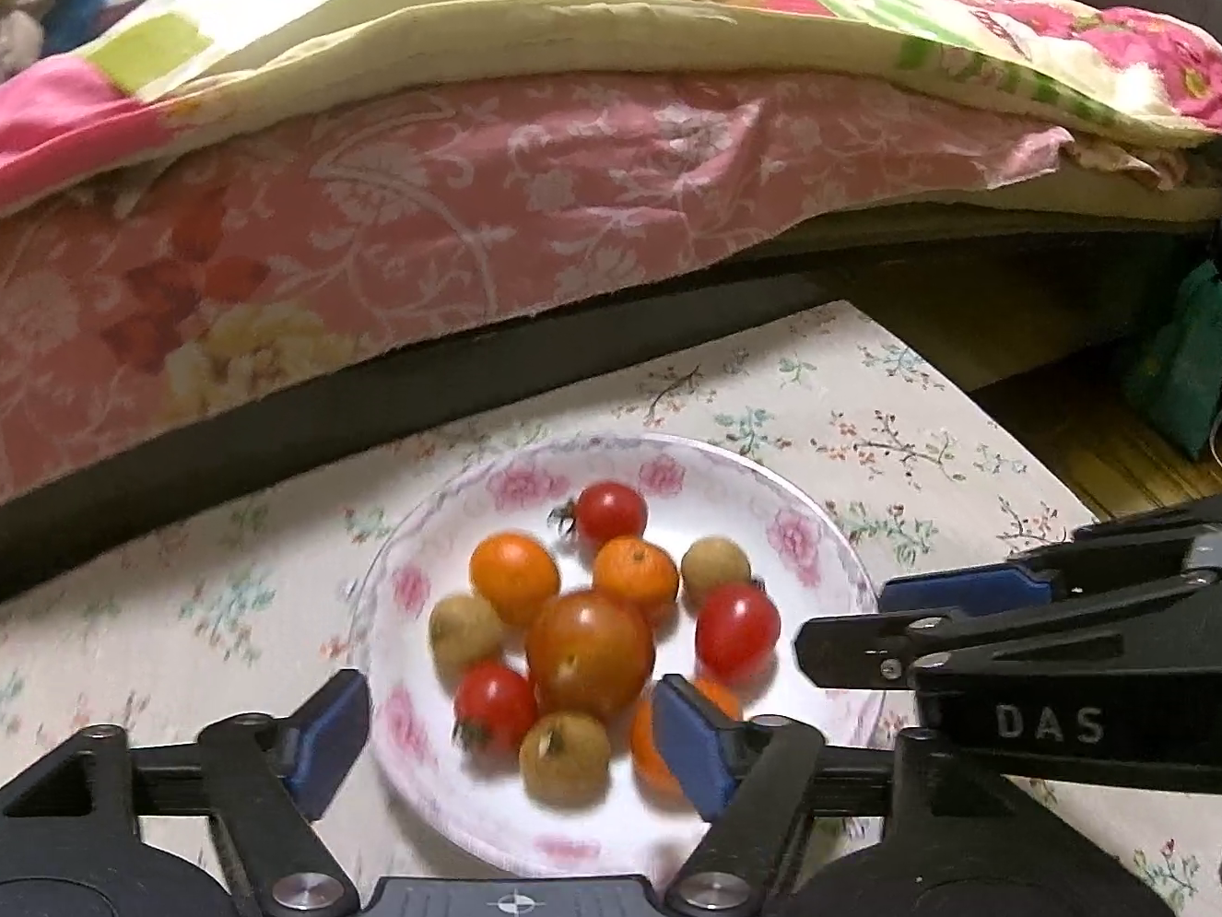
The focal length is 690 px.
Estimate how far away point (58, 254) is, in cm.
22.6
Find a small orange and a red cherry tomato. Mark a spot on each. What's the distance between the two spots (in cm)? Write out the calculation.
Small orange: at (514, 572), depth ≈ 23.0 cm
Red cherry tomato: at (606, 510), depth ≈ 25.3 cm
Gap across the image ≈ 4.0 cm
Depth gap = 25.3 - 23.0 = 2.3 cm
Total distance = √(gap across the image² + depth gap²) = √(4.0² + 2.3²) = 4.6 cm
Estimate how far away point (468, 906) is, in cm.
5.7
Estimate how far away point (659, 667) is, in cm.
23.1
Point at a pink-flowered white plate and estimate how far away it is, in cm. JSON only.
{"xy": [699, 489], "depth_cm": 26.6}
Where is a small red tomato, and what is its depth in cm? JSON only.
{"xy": [739, 627], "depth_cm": 21.2}
